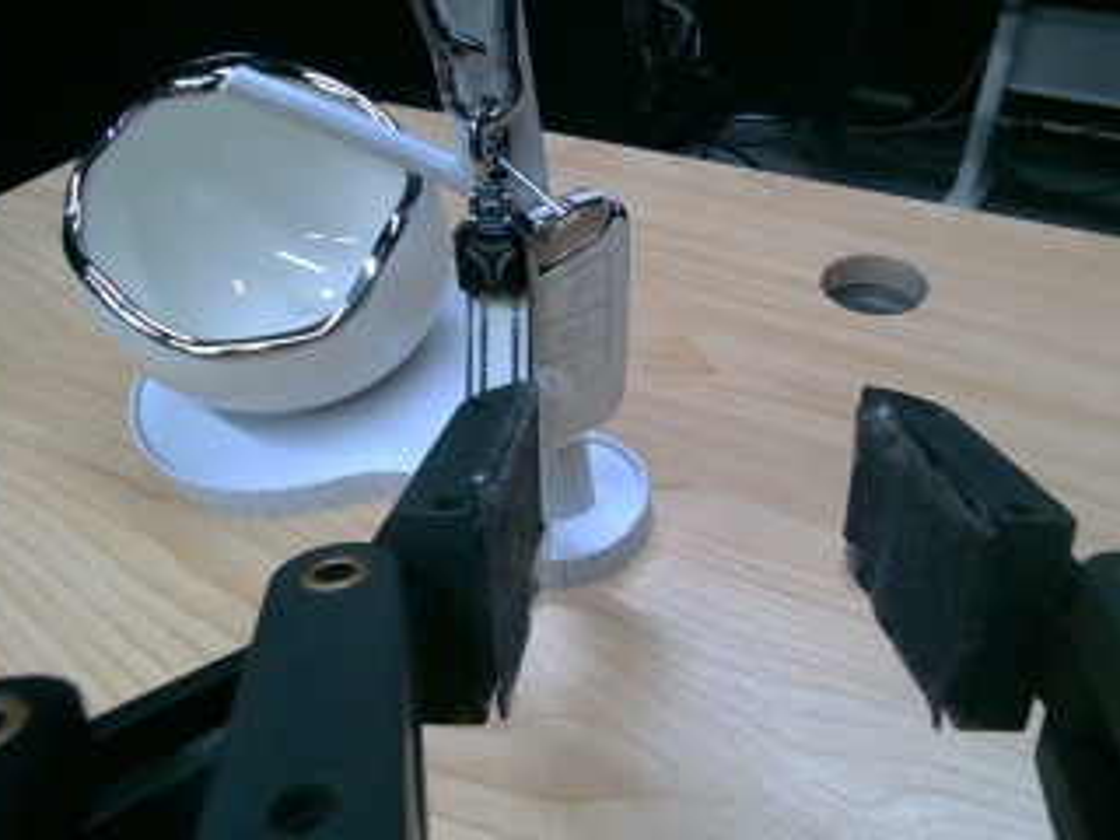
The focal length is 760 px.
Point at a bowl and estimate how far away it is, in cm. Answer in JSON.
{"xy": [257, 253], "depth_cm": 32.8}
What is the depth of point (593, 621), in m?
0.248
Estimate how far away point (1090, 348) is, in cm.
32.3
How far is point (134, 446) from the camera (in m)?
0.324
